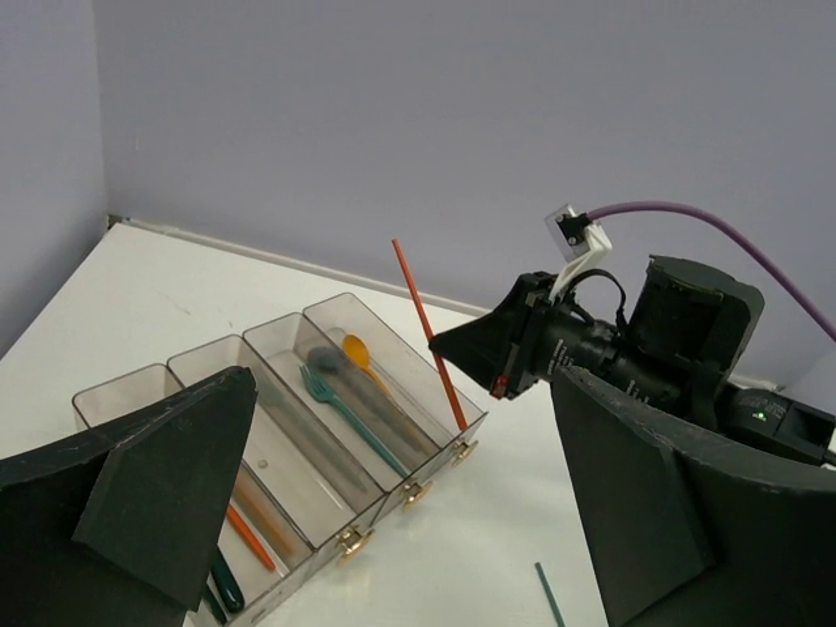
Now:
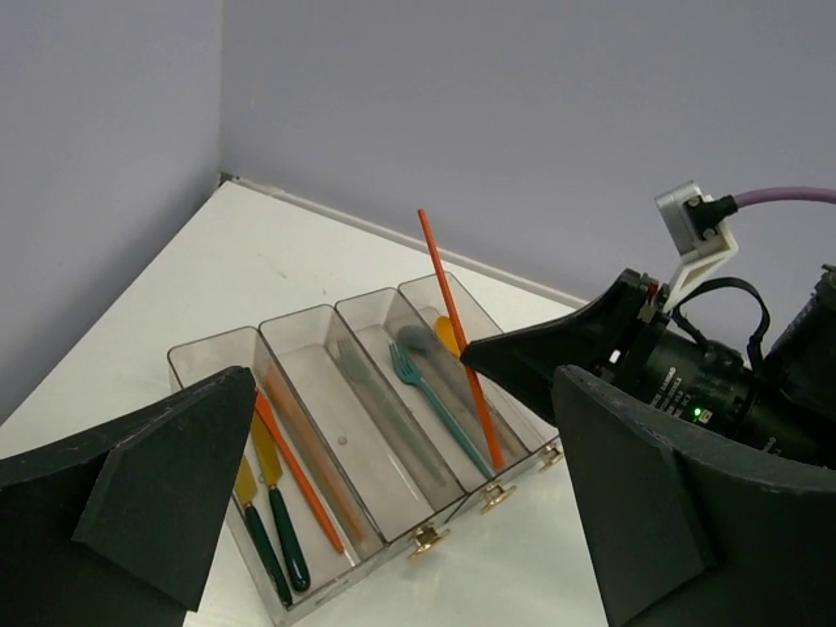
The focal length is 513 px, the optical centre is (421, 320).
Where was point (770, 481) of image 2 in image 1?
on the gripper
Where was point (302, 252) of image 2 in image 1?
[203, 287]
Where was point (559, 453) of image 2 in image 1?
[470, 447]
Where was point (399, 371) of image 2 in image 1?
[312, 391]
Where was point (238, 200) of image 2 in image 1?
[130, 241]
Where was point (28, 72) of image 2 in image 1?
out of view
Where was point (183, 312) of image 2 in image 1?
[83, 359]
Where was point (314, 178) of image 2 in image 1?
[208, 213]
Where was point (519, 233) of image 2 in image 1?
[412, 250]
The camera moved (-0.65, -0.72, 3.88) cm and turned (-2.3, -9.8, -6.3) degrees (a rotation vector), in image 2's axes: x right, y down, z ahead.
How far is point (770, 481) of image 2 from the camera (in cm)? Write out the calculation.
Match in image 1: it moves with the camera, so can't triangulate
Depth by eye ≈ 6.3 cm
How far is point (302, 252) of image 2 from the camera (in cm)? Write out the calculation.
Match in image 1: (203, 287)
Lens distortion: small
With the camera's turn undone = (203, 287) rotated by (2.3, 9.8, 6.3) degrees = (305, 251)
Parallax in x = 305 - 302 = 3 px, too small to triangulate
Depth by eye ≈ 62.4 cm
